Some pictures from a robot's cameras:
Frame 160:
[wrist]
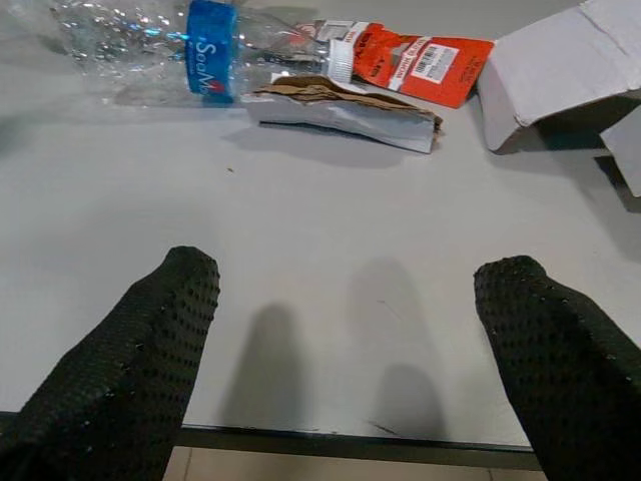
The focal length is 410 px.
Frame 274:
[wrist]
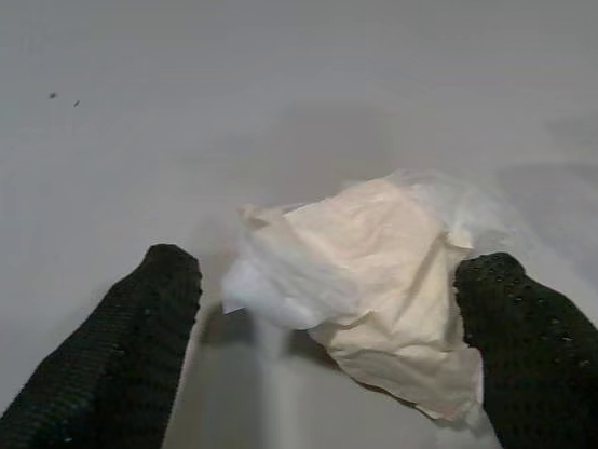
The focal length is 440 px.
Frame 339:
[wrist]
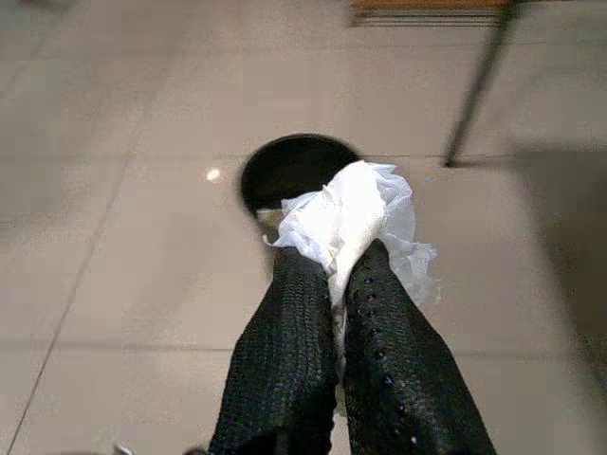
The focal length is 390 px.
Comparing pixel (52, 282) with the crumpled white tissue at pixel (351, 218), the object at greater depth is pixel (52, 282).
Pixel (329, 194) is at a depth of 10.2 centimetres.
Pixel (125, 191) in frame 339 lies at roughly 101.5 centimetres from the camera.
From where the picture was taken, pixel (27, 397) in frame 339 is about 74.8 centimetres away.
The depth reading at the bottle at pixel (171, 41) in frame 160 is 21.5 centimetres.
